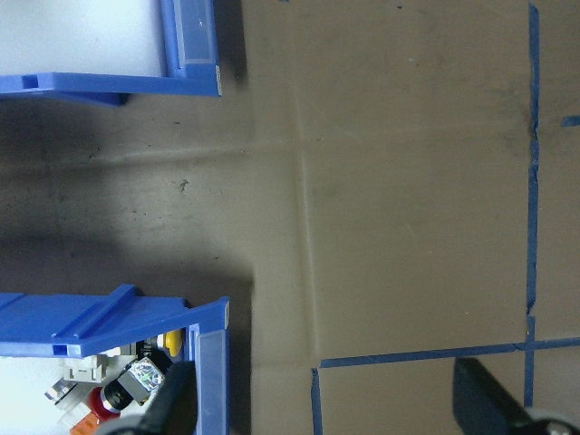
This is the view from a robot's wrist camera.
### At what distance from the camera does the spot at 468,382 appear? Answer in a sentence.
Measured from the camera, the spot at 468,382 is 13.1 cm away.

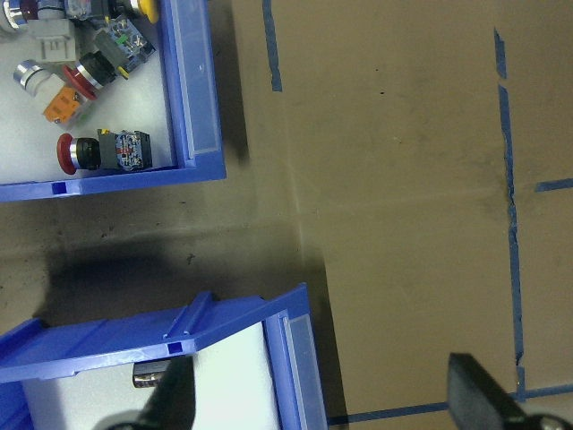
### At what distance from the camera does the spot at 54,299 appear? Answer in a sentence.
Measured from the camera, the spot at 54,299 is 45.1 cm away.

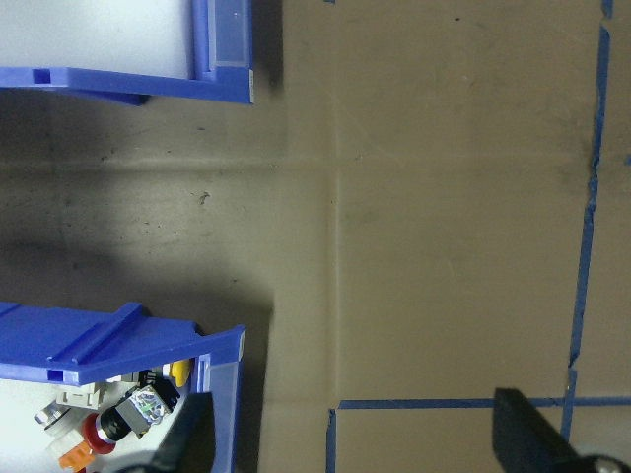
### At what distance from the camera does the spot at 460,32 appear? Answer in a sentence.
Measured from the camera, the spot at 460,32 is 39.3 cm away.

